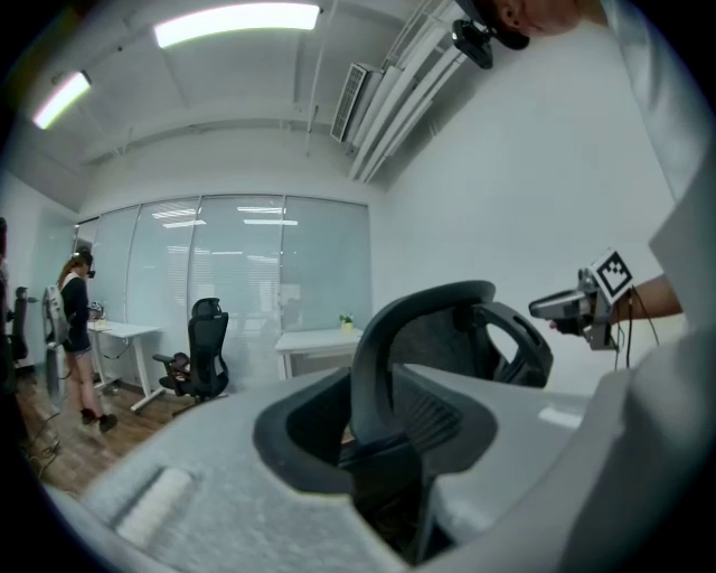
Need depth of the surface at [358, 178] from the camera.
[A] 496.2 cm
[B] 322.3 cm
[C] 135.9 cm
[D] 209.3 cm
D
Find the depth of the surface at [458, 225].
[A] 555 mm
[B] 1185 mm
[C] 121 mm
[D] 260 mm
B
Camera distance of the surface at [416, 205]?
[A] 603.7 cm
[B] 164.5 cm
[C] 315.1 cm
B
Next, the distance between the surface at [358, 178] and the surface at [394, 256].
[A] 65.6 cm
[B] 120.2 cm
B
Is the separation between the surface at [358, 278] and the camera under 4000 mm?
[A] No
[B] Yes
B
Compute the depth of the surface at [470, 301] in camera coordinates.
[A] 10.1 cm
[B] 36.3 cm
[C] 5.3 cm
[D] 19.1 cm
D
